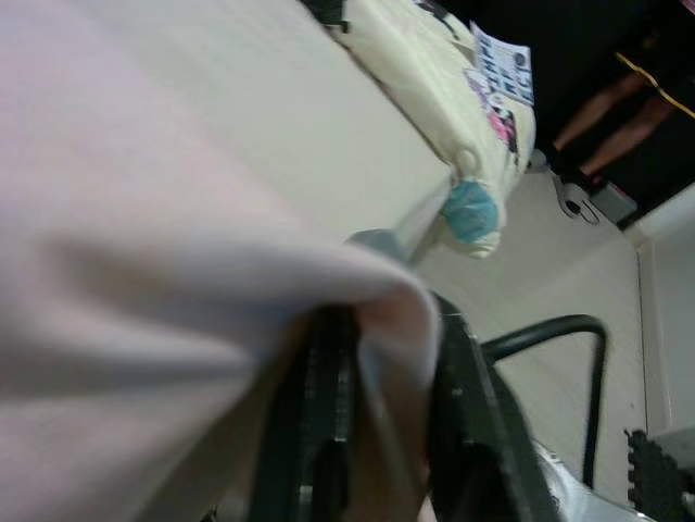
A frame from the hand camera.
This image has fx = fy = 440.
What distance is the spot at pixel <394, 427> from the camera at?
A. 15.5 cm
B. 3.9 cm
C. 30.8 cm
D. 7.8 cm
D
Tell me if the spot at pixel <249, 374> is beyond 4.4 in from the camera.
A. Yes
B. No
B
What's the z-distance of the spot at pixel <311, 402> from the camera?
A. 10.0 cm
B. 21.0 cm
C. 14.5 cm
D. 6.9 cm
D
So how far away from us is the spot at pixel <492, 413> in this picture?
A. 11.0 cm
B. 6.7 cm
B
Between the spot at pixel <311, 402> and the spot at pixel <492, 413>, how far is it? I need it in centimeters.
2.8 cm
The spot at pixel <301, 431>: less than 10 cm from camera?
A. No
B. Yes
B
